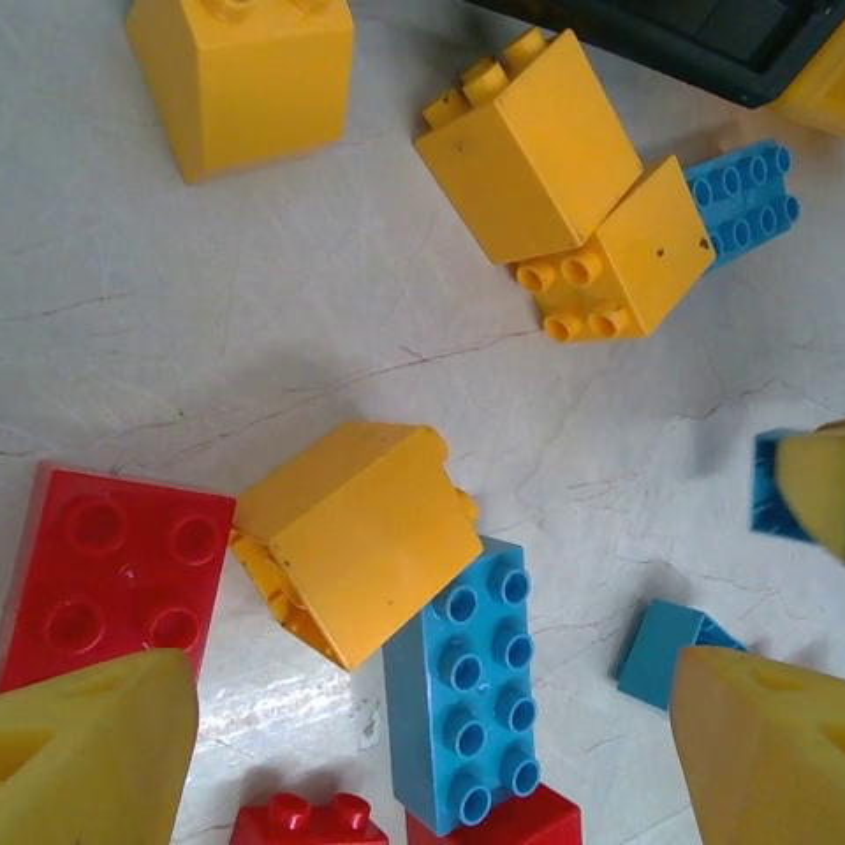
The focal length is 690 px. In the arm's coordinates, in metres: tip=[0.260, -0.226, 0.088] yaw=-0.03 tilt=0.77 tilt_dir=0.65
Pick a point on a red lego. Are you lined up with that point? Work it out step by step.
Red lego: pixel (111, 571)
Where the gripper would land if lowered straight down: (297, 620)
Error right in the image ~ -0.029 m
Error up in the image ~ 0.011 m
Image right, in the arm's axes = (cos(yaw), sin(yaw)) = (cos(-0.03), sin(-0.03)) = (1.000, -0.030)
Image up, in the arm's axes = (-sin(yaw), cos(yaw)) = (0.030, 1.000)
Move = error right * image right + error up * image up = -0.029 * (1.000, -0.030) + 0.011 * (0.030, 1.000) = (-0.029, 0.012) m
Target = tip + move = (0.260, -0.226) + (-0.029, 0.012) = (0.231, -0.214) m
Distance to move = sqrt((-0.029)**2 + 0.012**2) = 0.031 m
Lined up (within 0.02 m)? 0.031 >= 0.02, so no
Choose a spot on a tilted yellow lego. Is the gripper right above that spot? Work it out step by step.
Tilted yellow lego: pixel (368, 537)
Where the gripper would land if lowered straight down: (297, 620)
Error right in the image ~ 0.014 m
Error up in the image ~ 0.014 m
Image right, in the arm's axes = (cos(yaw), sin(yaw)) = (cos(-0.03), sin(-0.03)) = (1.000, -0.030)
Image up, in the arm's axes = (-sin(yaw), cos(yaw)) = (0.030, 1.000)
Move = error right * image right + error up * image up = 0.014 * (1.000, -0.030) + 0.014 * (0.030, 1.000) = (0.014, 0.014) m
Target = tip + move = (0.260, -0.226) + (0.014, 0.014) = (0.274, -0.212) m
Distance to move = sqrt(0.014**2 + 0.014**2) = 0.01980 m
Lined up (within 0.02 m)? 0.01980 < 0.02, so yes
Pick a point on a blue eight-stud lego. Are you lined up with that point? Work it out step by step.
Blue eight-stud lego: pixel (472, 676)
Where the gripper would land if lowered straight down: (297, 620)
Error right in the image ~ 0.047 m
Error up in the image ~ -0.023 m
Image right, in the arm's axes = (cos(yaw), sin(yaw)) = (cos(-0.03), sin(-0.03)) = (1.000, -0.030)
Image up, in the arm's axes = (-sin(yaw), cos(yaw)) = (0.030, 1.000)
Move = error right * image right + error up * image up = 0.047 * (1.000, -0.030) + (-0.023) * (0.030, 1.000) = (0.046, -0.024) m
Target = tip + move = (0.260, -0.226) + (0.046, -0.024) = (0.306, -0.250) m
Distance to move = sqrt(0.046**2 + (-0.024)**2) = 0.052 m
Lined up (within 0.02 m)? 0.052 >= 0.02, so no
